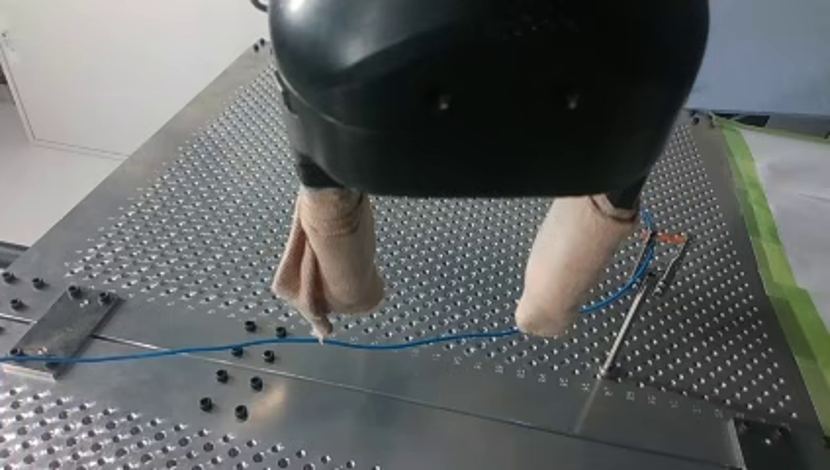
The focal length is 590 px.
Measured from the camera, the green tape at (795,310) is 658 mm away.
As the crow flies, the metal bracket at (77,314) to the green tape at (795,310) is 736 mm.
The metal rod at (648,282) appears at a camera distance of 487 mm.
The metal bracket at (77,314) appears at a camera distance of 547 mm.
